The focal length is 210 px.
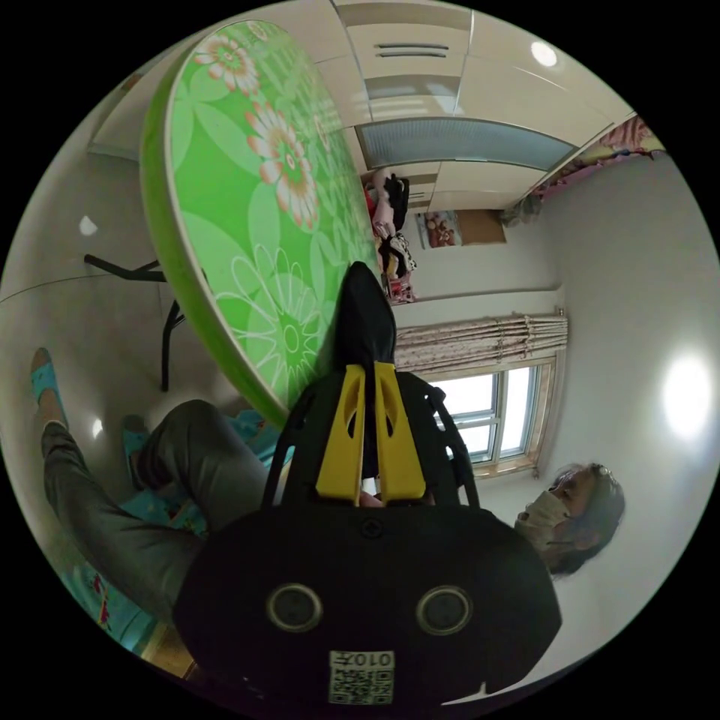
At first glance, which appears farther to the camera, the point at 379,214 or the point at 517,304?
the point at 517,304

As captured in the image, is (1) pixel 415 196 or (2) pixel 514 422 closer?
(1) pixel 415 196

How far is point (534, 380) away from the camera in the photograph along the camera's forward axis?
2.81m

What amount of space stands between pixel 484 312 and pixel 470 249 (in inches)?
36.61

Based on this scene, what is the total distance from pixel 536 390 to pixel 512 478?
1.76 metres

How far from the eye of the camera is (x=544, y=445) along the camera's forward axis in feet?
9.15

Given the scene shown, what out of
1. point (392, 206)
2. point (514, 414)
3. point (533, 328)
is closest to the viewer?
point (392, 206)

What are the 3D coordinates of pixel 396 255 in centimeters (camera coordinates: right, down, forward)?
(39.0, -128.8, 219.1)

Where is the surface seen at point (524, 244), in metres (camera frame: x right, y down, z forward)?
(2.406, -1.829, 2.241)

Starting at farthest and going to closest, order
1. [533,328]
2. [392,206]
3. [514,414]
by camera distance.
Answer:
[514,414]
[533,328]
[392,206]

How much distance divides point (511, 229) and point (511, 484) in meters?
4.30

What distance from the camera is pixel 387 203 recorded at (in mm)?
1332

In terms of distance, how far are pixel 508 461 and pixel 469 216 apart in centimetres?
430.9

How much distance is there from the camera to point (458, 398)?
3347mm

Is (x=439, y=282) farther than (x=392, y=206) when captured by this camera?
Yes

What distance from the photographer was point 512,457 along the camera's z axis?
10.790 feet

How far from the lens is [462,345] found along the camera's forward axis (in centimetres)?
248.4

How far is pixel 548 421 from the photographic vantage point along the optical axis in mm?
2668

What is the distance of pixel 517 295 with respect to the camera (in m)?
2.39

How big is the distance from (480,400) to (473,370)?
34.50 inches

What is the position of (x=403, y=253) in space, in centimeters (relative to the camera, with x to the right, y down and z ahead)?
(46.6, -130.2, 217.3)

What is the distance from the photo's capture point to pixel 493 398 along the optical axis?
316.9 cm

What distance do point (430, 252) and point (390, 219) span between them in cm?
144.6
